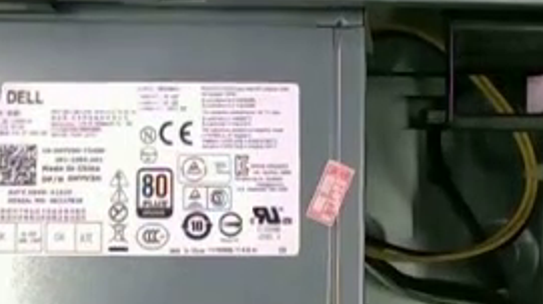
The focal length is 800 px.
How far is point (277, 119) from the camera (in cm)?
19.5
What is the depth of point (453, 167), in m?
0.350
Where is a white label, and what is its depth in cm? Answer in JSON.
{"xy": [101, 167], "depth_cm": 19.4}
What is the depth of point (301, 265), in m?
0.194
